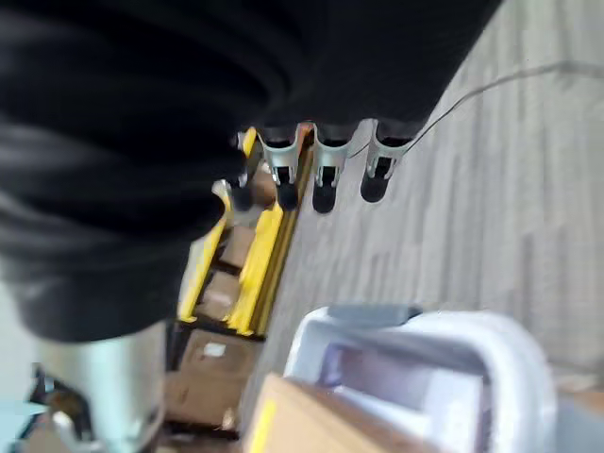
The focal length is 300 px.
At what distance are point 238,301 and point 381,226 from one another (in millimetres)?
1083

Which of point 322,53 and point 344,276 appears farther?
point 344,276

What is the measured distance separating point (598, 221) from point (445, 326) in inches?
22.91

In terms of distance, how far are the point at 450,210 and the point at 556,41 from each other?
1.718 feet

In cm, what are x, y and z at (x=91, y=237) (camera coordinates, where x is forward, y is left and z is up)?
(6.7, 4.4, 0.1)

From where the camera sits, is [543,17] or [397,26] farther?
[543,17]

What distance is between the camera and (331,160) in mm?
148

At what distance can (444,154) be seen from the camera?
1.043 metres

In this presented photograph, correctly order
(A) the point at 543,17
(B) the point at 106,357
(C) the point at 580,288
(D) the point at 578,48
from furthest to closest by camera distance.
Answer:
(A) the point at 543,17, (D) the point at 578,48, (C) the point at 580,288, (B) the point at 106,357

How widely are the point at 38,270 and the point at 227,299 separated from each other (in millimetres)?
1878

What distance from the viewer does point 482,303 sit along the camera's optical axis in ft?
2.442

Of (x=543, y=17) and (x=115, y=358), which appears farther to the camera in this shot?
(x=543, y=17)

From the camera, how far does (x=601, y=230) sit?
57.4 cm

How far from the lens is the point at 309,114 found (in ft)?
0.278

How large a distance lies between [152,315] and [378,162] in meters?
0.114

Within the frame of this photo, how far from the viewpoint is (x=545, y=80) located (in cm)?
79.1

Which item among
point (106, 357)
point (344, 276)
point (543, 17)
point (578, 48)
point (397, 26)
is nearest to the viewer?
point (397, 26)

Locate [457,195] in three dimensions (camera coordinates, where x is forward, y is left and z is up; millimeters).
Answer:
(931, -527, 141)

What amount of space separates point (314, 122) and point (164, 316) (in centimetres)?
8.2

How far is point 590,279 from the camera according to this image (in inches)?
22.12

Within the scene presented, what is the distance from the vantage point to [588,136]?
2.141 ft

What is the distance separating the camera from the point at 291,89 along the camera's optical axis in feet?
0.235

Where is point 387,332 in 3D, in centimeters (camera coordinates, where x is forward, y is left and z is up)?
(33.2, -11.1, -10.2)
